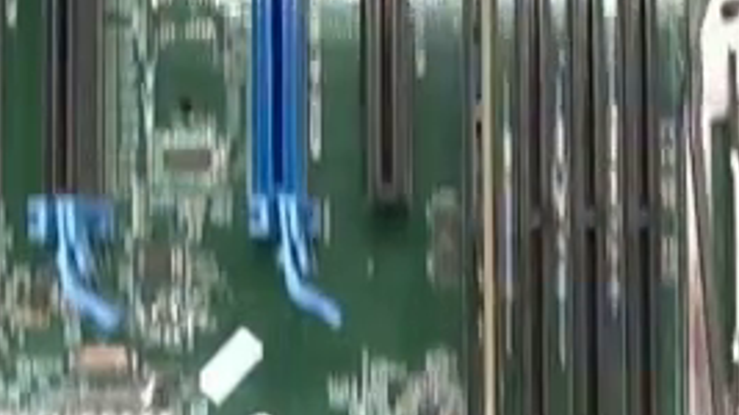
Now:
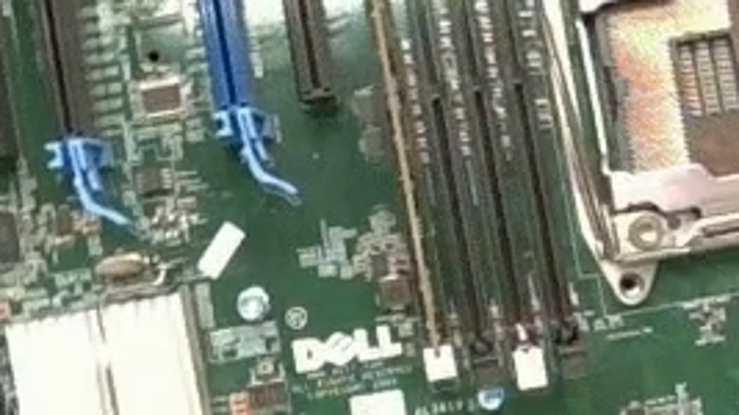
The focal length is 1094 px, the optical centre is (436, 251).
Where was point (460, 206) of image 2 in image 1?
[543, 362]
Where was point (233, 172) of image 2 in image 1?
[262, 274]
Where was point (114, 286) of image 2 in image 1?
[89, 389]
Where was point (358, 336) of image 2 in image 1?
out of view
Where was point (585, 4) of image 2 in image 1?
out of view
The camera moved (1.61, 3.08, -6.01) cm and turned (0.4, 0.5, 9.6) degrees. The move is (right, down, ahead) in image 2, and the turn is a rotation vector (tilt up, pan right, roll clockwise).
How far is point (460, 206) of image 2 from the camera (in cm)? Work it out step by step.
Match in image 1: (543, 362)
Lens distortion: small
With the camera's turn undone = (543, 362) rotated by (-0.4, -0.5, -9.6) degrees = (551, 351)
Shift in y = 351 - 206 = 145 px
Pixels from centre = 351 - 251 = 100 px
Depth = (focal length * move down - pixels from centre * move ahead) / shift = (1094 * 3.08 - 100 * (-6.01)) / 145 = (3369.52 - (-601)) / 145 = 3970.52 / 145 = 27.4 cm
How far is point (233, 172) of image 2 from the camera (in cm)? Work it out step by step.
Match in image 1: (262, 274)
Lens distortion: small
With the camera's turn undone = (262, 274) rotated by (-0.4, -0.5, -9.6) degrees = (259, 311)
Shift in y = 311 - 172 = 139 px
Pixels from centre = 311 - 251 = 60 px
Depth = (focal length * move down - pixels from centre * move ahead) / shift = (1094 * 3.08 - 60 * (-6.01)) / 139 = (3369.52 - (-360.6)) / 139 = 3730.12 / 139 = 26.8 cm
